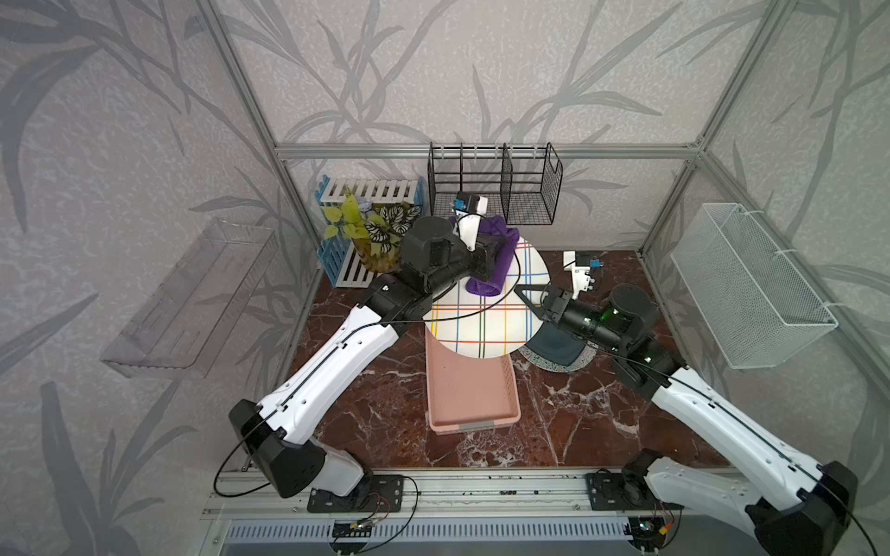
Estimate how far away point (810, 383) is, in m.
0.681
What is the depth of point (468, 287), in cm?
65.2
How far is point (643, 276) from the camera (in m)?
1.165
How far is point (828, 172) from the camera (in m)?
0.646
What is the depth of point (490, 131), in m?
0.942
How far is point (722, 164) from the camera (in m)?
0.906
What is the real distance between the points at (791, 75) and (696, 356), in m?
0.723
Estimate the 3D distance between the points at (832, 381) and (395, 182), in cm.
110.3
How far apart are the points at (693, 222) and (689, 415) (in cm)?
55.4
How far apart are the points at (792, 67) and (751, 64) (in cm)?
9.1
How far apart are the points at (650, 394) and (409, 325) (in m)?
0.375
